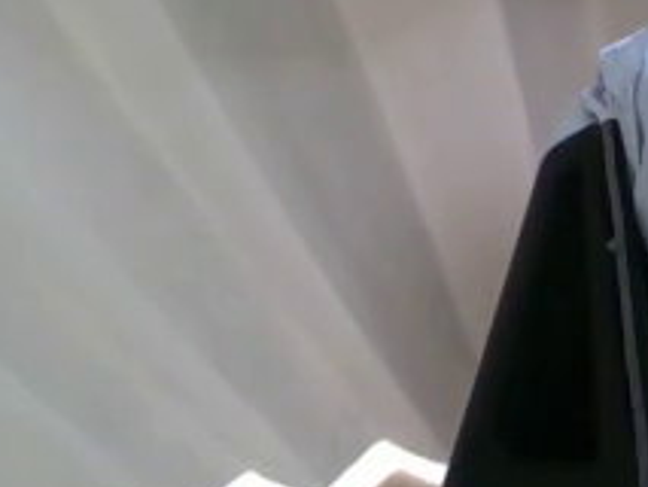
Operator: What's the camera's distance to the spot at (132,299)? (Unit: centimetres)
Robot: 88.7
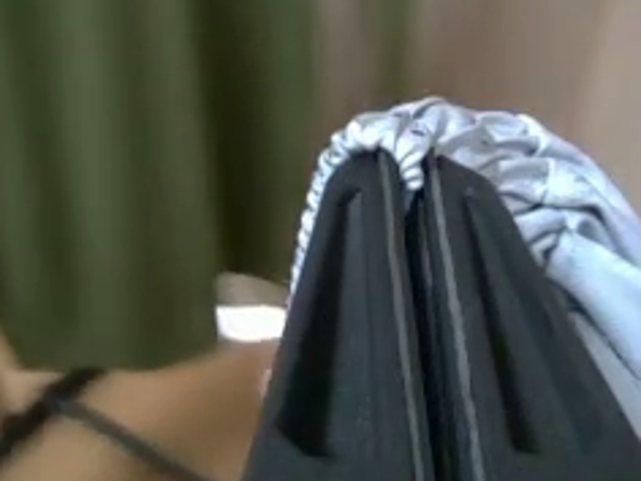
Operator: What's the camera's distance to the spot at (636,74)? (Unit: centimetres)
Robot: 75.6
